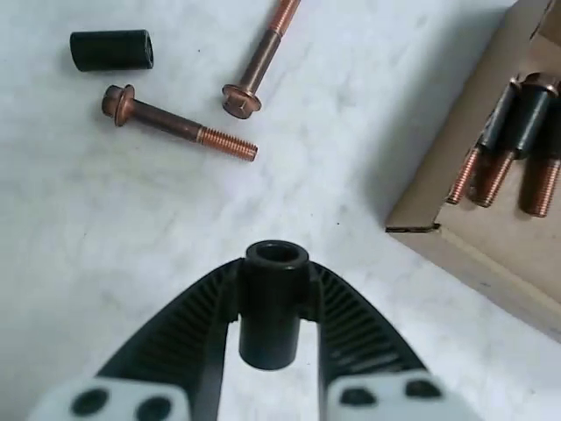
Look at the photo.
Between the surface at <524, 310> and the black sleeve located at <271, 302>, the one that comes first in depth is the black sleeve located at <271, 302>.
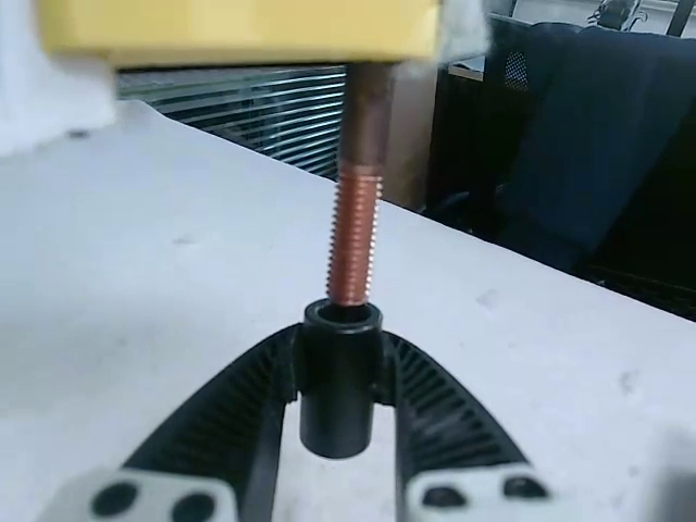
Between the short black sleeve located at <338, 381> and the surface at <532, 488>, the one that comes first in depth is the surface at <532, 488>.
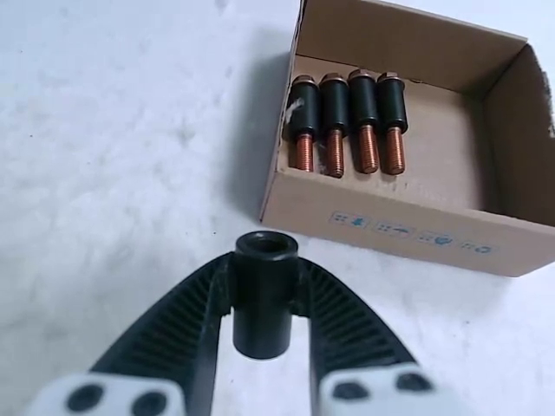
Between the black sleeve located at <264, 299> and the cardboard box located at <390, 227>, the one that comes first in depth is the black sleeve.
